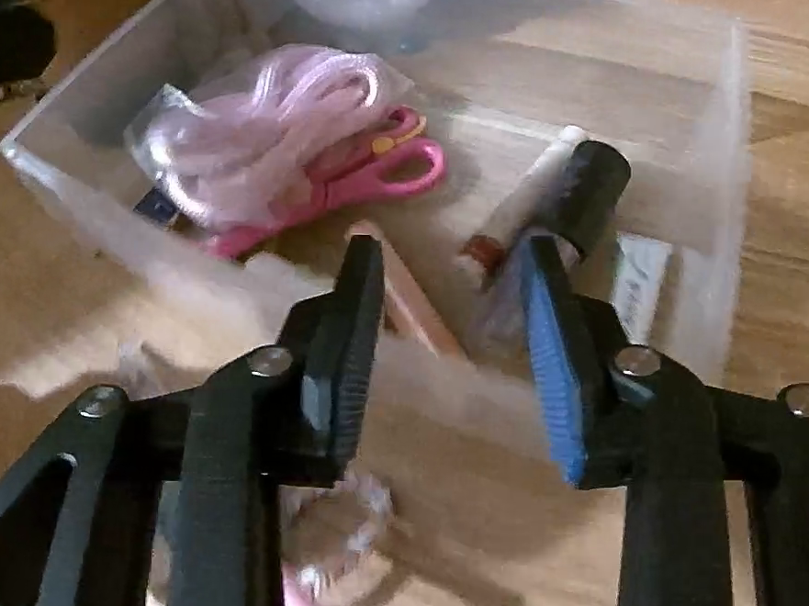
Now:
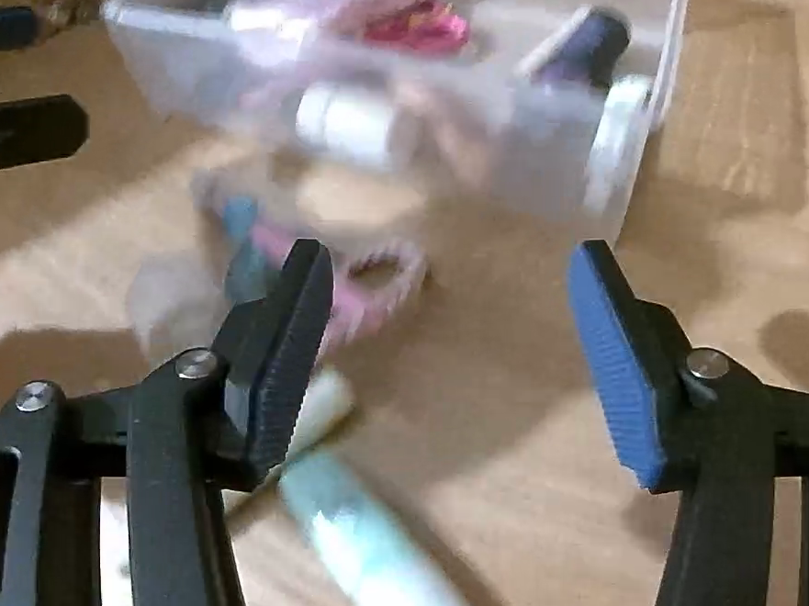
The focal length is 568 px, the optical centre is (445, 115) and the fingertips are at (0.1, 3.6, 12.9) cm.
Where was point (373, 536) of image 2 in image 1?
out of view
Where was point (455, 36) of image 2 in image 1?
[428, 163]
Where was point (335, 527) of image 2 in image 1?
out of view
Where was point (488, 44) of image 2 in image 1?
[470, 172]
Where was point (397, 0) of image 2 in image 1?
[358, 115]
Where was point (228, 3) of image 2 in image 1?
[149, 127]
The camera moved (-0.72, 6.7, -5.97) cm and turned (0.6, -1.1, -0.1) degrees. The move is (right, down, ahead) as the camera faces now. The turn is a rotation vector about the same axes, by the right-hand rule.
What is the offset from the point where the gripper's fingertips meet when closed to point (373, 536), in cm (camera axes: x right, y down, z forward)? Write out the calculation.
In image 1: out of view, so can't triangulate
Depth: about 12.6 cm
Right of the camera: about -2.0 cm
Down from the camera: about 11.8 cm
From the fingertips = (right, down, depth) - fingertips = (-2.0, 11.8, 12.6) - (0.1, 3.6, 12.9) = (-2.1, 8.2, -0.3) cm
Between the fingers? no
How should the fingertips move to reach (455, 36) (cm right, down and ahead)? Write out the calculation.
In image 1: (428, 163)
Lens distortion: small
With the camera's turn undone = (428, 163) rotated by (-0.6, 1.1, 0.1) degrees = (439, 169)
Disparity in y = 169 - 36 = 133 px
Pixels from centre = 169 - 115 = 54 px
Depth = (focal length * move down - pixels from centre * move ahead) / disparity = (568 * 6.7 - 54 * (-5.97)) / 133 = (3805.6 - (-322.38)) / 133 = 4127.98 / 133 = 31.0 cm
Right of the camera = (x - centre x) * depth / focal length = (455 - 445) * 31.0 / 568 = 0.5 cm
Down from the camera = (y - centre y) * depth / focal length = (36 - 115) * 31.0 / 568 = -4.3 cm
From the fingertips = (right, down, depth) - fingertips = (0.5, -4.3, 31.0) - (0.1, 3.6, 12.9) = (0.4, -7.9, 18.1) cm
Between the fingers? no
